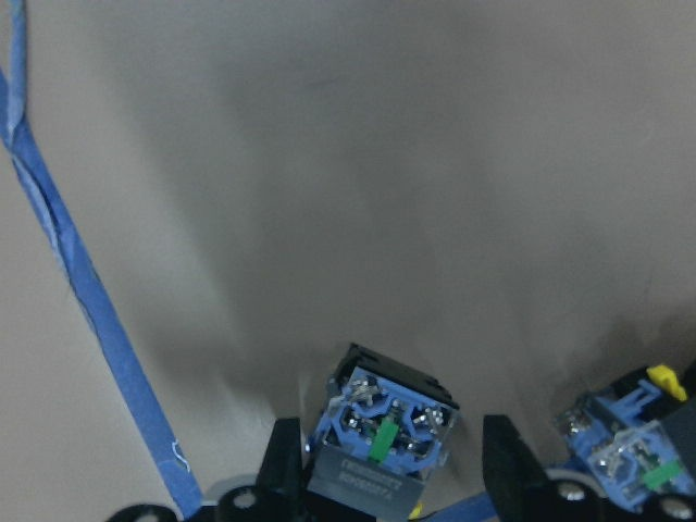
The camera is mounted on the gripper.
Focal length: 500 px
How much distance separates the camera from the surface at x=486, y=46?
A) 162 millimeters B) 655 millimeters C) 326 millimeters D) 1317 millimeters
A
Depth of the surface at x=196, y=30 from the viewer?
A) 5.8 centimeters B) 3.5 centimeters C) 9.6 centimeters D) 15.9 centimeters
D
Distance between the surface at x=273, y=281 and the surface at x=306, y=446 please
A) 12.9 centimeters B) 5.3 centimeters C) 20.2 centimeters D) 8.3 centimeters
B
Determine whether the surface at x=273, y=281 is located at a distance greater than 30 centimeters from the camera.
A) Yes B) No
B
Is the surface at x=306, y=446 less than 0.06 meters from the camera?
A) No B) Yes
A
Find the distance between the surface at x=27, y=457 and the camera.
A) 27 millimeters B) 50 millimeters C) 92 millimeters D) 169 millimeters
D
